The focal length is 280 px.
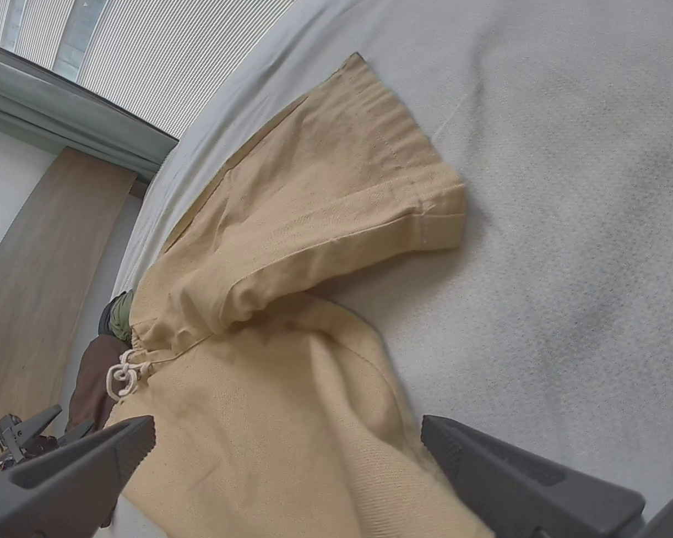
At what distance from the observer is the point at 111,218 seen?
972 mm

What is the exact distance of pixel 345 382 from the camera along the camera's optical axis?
124 mm

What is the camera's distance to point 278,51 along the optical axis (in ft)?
1.546

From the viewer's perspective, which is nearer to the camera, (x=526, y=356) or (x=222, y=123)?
(x=526, y=356)

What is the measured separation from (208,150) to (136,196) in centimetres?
93.9

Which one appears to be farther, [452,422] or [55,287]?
[55,287]

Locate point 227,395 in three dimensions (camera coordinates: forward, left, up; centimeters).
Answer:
(17.7, 7.3, -8.7)

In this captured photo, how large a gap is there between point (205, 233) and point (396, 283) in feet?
0.811

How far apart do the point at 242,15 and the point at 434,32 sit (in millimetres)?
1059

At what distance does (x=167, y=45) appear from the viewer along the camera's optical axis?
81.4 centimetres

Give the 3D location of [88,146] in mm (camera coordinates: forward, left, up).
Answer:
(923, 1083, 572)

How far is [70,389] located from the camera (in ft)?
2.071

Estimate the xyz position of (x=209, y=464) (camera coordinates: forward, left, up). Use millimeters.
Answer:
(156, 82, -133)

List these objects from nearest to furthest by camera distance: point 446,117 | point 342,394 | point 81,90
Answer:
point 342,394 → point 446,117 → point 81,90

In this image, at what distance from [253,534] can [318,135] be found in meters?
0.279

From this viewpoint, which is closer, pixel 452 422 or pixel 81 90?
pixel 452 422

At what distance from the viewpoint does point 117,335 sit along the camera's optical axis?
1.434ft

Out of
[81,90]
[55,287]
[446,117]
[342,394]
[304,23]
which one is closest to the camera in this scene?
[342,394]

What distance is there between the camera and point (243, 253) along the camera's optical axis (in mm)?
143

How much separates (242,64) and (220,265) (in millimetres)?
926

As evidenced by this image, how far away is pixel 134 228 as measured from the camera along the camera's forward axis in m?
0.980

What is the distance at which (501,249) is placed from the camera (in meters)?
0.106

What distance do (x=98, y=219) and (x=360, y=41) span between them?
1.218 m
